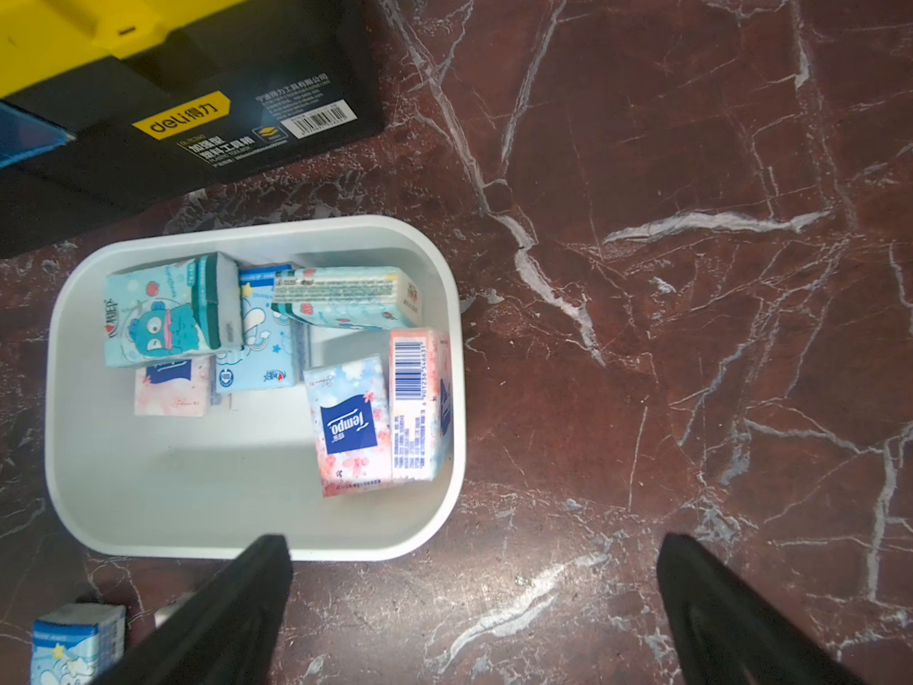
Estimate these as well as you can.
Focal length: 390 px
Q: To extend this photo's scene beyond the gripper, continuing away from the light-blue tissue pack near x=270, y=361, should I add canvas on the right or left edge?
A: Right
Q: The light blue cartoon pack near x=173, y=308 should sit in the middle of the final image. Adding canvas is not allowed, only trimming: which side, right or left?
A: Right
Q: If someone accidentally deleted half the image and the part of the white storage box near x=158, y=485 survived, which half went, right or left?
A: Right
